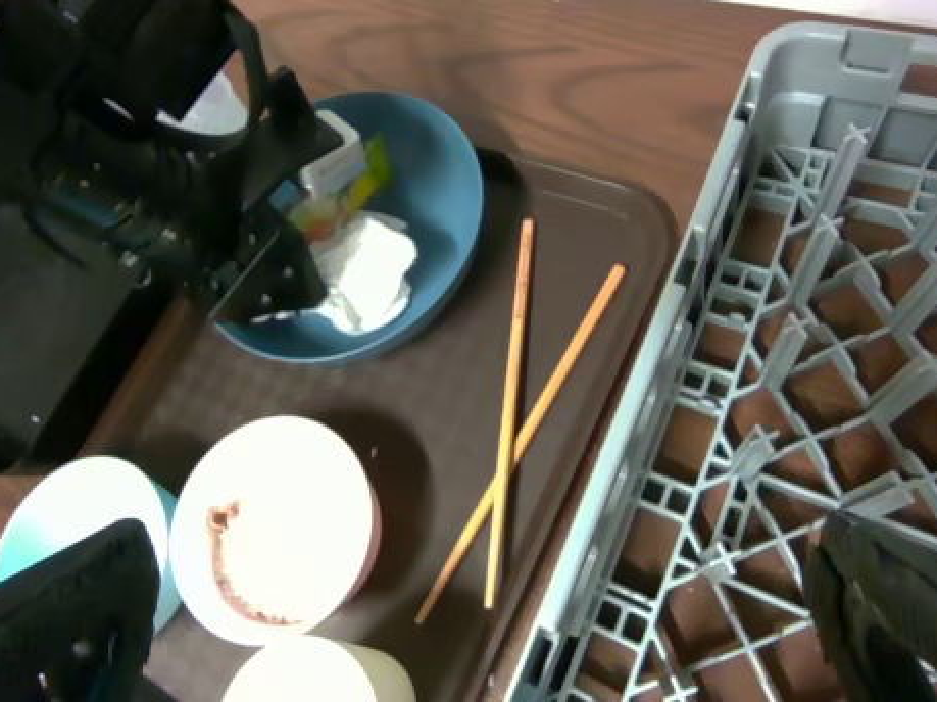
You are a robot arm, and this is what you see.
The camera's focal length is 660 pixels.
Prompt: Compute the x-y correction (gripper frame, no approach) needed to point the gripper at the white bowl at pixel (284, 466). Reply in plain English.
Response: In the gripper frame, pointing the fingers straight at the white bowl at pixel (284, 466) calls for a shift of 0.115 m to the left and 0.170 m down.

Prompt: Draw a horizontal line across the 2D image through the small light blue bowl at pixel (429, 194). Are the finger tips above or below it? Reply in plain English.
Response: In the 2D image, the finger tips are below the small light blue bowl at pixel (429, 194).

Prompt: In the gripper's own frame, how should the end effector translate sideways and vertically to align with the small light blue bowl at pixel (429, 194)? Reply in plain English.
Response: The sideways and vertical offset from the gripper's axis to the small light blue bowl at pixel (429, 194) is 0.032 m to the left and 0.035 m down.

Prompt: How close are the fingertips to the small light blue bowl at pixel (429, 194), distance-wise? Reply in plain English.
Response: About 0.395 m from the small light blue bowl at pixel (429, 194).

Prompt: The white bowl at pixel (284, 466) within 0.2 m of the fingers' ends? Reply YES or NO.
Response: NO

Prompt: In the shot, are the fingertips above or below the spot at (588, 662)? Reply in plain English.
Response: In the shot, the fingertips are above the spot at (588, 662).

